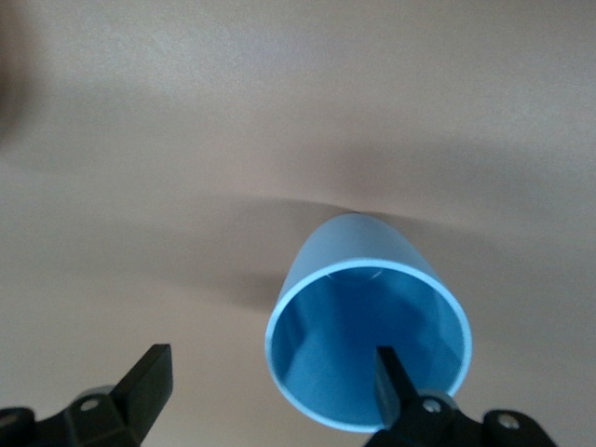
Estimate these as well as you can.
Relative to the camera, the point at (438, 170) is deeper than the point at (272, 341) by 8 cm.
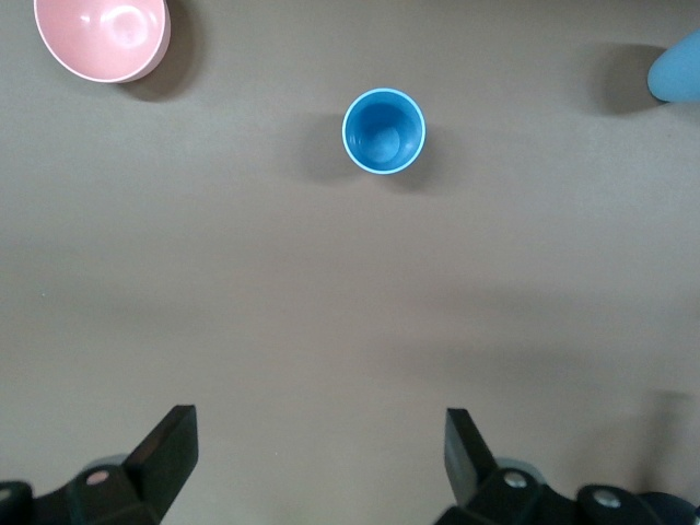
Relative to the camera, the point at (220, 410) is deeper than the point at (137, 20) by 10 cm.
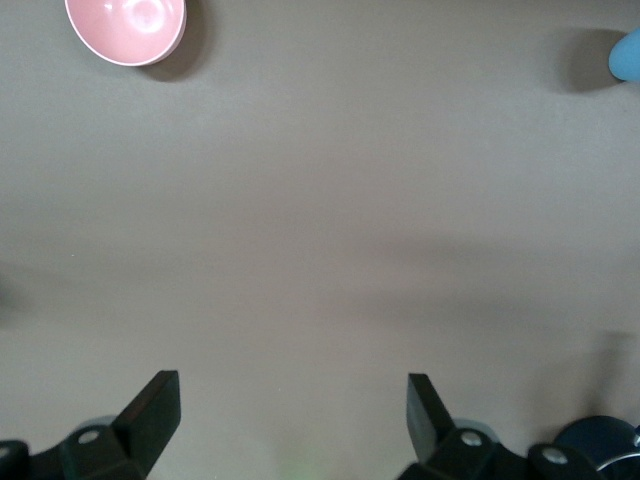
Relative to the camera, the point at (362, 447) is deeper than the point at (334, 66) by 14 cm.
